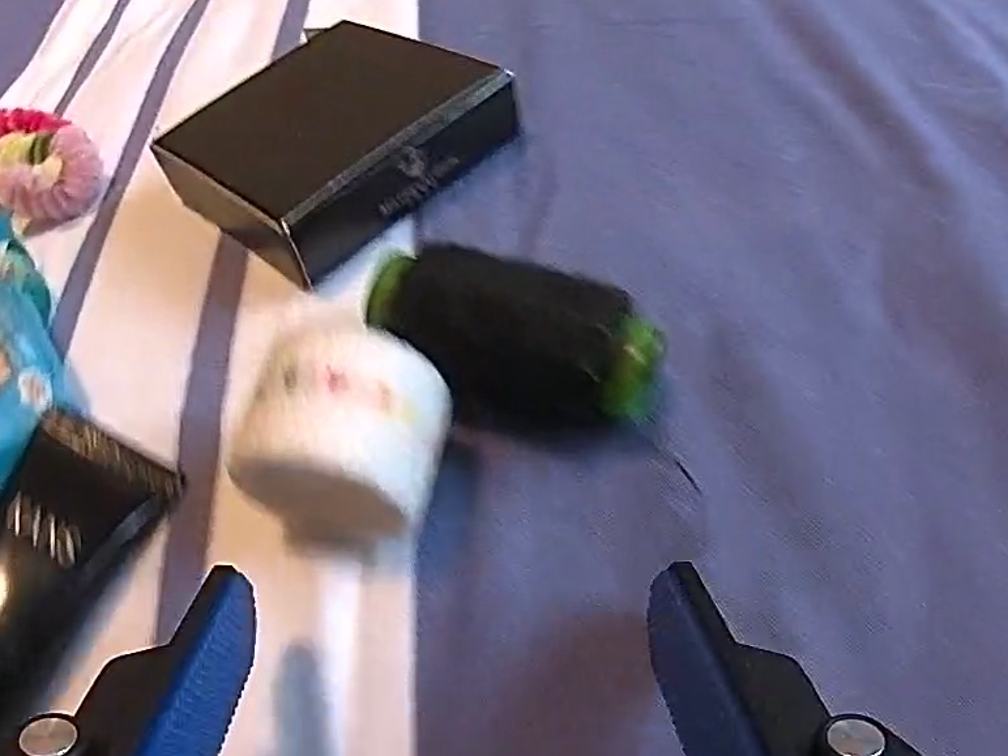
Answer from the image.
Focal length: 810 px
Which way would a fan aimed from the white roll at (344,427) at the black spool at (511,334) push the air, left or right as seen by the camera?
right
After releasing the white roll at (344,427), which way in the camera image should the wrist move to get to the black spool at (511,334), right or left?
right
